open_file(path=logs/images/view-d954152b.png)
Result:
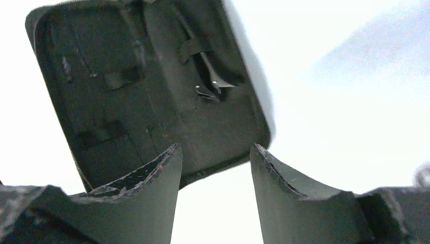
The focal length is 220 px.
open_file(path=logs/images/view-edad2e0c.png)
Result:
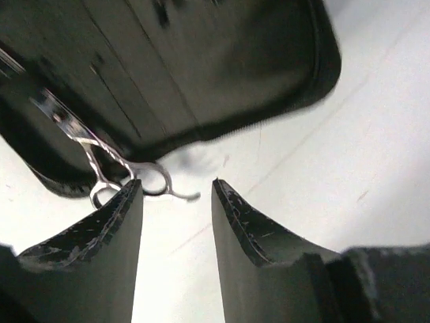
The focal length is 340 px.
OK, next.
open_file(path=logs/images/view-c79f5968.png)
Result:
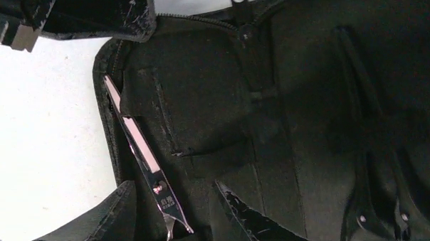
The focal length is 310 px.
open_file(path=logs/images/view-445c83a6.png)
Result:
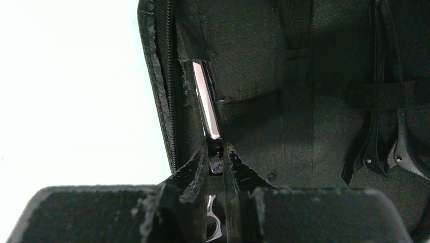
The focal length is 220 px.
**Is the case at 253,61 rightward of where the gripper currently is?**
yes

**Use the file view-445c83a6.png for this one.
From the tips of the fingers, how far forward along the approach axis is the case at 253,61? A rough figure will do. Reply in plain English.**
Roughly 4 centimeters.

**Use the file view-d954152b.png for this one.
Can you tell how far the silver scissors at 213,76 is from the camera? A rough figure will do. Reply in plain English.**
Depth: 22 centimeters.

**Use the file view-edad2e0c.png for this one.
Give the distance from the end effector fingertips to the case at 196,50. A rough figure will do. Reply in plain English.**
It's 8 centimeters.

